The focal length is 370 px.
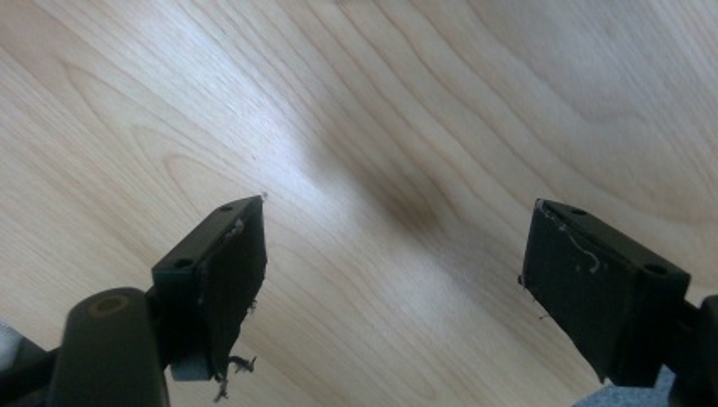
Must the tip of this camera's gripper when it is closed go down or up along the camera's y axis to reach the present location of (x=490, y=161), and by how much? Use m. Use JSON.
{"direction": "up", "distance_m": 0.023}

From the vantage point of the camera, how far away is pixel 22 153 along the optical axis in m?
0.144

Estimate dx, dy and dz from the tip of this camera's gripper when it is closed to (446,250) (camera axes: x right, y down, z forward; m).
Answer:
(0.026, 0.010, 0.031)

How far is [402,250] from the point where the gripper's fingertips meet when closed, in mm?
35

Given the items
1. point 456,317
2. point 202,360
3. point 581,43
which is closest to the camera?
point 202,360

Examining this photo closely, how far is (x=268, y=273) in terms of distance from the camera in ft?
0.501

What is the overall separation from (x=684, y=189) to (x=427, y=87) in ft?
0.322

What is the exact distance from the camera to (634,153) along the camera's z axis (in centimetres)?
12.6

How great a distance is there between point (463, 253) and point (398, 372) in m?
0.065

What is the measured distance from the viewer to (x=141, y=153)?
140 millimetres

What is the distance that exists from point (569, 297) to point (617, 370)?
0.056 ft

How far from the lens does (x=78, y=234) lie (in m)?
0.154

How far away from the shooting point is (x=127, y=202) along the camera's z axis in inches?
5.80

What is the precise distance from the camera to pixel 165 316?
0.068 metres

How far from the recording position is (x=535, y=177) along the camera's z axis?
13.1cm

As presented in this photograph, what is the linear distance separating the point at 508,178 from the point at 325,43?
0.079 metres

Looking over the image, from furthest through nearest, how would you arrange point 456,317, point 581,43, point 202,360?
1. point 456,317
2. point 581,43
3. point 202,360

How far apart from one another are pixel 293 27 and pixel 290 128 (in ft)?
0.108

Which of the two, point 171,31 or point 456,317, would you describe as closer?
point 171,31

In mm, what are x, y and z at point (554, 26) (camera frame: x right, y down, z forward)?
(62, -56, 115)

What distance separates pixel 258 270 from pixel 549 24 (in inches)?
4.54

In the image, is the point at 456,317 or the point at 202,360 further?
the point at 456,317

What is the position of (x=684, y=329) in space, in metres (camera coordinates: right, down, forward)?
(0.057, 0.022, 0.064)

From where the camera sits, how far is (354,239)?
145 mm

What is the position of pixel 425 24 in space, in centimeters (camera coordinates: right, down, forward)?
(2.2, -5.8, 11.7)

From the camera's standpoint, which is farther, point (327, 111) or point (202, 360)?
point (327, 111)

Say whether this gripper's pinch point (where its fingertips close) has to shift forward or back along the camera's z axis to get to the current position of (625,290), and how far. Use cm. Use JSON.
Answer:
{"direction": "back", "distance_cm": 4.5}
